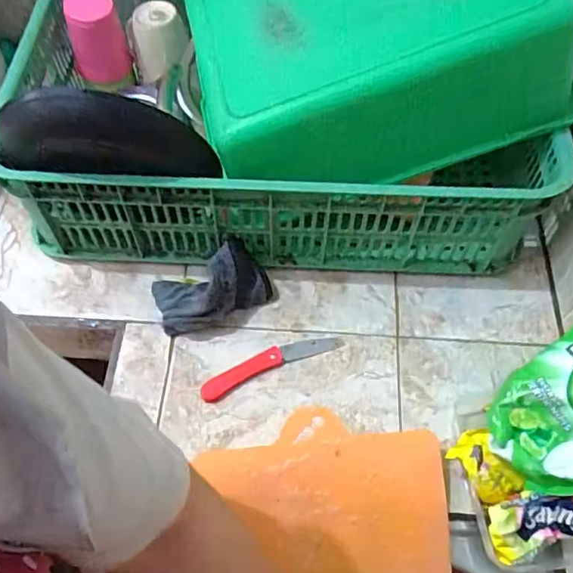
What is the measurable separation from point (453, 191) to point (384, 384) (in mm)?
203

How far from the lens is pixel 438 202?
22.23 inches

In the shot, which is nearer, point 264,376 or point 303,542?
point 303,542

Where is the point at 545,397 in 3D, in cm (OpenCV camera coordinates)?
(23.2, 10.2, 49.5)

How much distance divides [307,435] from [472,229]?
281 millimetres

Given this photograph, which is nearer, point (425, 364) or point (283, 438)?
point (283, 438)

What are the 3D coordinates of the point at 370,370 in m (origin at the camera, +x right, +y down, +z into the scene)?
(0.090, 0.093, 0.594)

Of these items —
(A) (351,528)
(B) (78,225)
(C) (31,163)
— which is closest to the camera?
(A) (351,528)

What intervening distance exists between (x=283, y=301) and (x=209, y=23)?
1.090ft

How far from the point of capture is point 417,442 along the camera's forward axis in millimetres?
512

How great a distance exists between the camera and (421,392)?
0.58 meters

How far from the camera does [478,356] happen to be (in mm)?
608

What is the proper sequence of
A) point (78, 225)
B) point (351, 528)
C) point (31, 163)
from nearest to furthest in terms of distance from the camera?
point (351, 528) → point (31, 163) → point (78, 225)

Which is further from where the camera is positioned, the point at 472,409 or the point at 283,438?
the point at 472,409

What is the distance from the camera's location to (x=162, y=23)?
0.77m

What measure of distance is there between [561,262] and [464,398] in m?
0.20

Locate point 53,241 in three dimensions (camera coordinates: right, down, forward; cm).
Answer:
(-27.6, -5.0, 66.0)

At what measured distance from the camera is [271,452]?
506 mm

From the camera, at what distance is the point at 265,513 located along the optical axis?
1.641 ft

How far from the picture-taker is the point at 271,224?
615 millimetres

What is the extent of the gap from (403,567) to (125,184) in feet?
1.51

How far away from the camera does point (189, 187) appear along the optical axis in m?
0.56

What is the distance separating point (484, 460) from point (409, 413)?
0.287 feet
